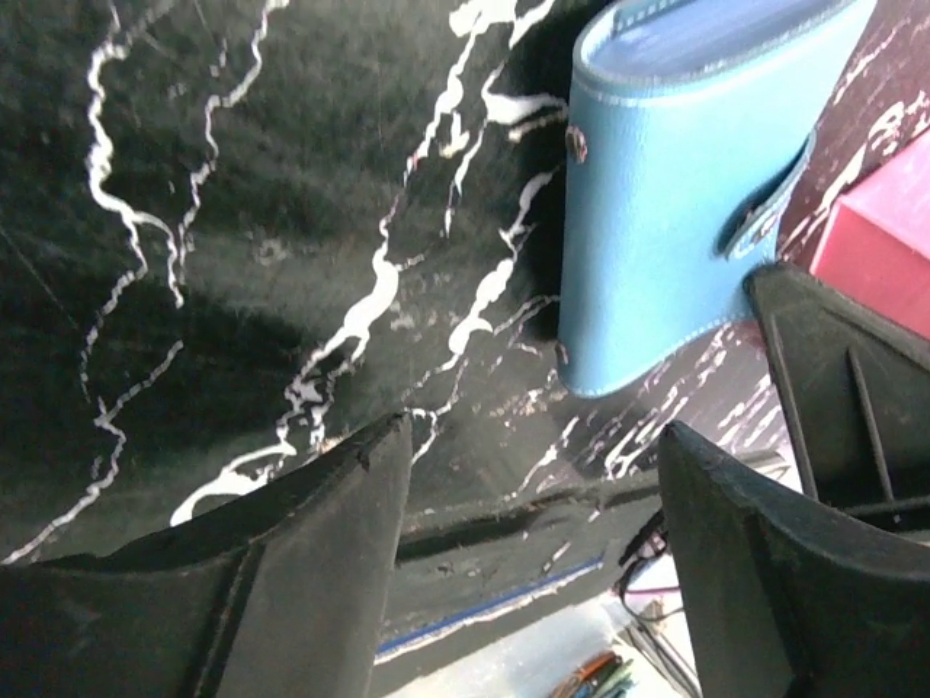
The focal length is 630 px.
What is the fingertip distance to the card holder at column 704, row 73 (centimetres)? Approx. 8.4 cm.
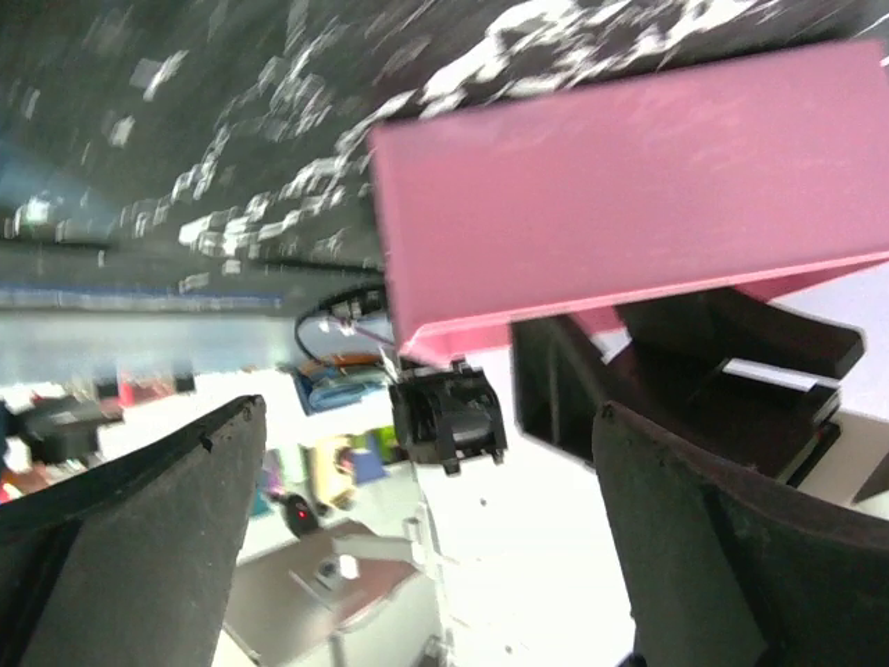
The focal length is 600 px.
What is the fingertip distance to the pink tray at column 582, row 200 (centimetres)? Approx. 9.3 cm.
